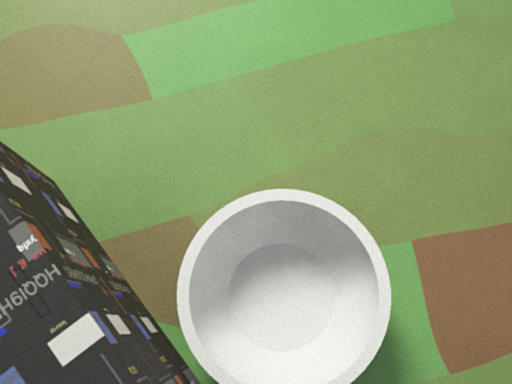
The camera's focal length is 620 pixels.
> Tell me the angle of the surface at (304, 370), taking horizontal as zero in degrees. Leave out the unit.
50
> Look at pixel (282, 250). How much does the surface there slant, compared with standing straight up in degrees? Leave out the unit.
90
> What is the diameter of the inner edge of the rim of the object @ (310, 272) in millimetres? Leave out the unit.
74
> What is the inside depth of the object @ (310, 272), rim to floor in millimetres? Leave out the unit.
25
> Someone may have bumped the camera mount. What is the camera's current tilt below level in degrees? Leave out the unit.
78
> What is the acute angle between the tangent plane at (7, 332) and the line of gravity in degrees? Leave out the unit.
90
